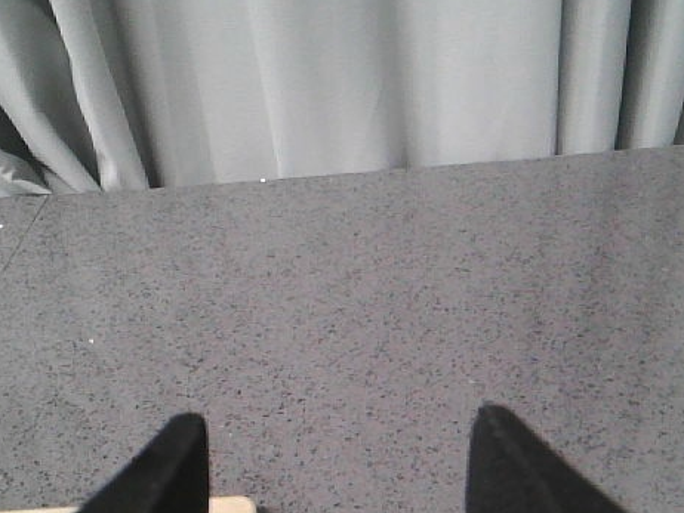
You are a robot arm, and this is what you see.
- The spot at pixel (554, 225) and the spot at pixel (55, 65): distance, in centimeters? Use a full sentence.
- From the spot at pixel (554, 225) to the spot at pixel (55, 65) it is 40.6 centimeters.
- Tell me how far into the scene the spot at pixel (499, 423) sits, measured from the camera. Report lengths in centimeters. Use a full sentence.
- Relative to the camera, the spot at pixel (499, 423) sits at a depth of 10.5 centimeters.
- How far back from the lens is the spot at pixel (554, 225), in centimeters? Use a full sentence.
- Measured from the camera, the spot at pixel (554, 225) is 53.4 centimeters away.
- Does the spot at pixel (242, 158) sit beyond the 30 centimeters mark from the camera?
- yep
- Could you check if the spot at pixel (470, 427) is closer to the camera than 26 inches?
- yep
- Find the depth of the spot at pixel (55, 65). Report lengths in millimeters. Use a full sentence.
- Seen from the camera, the spot at pixel (55, 65) lies at a depth of 579 millimeters.
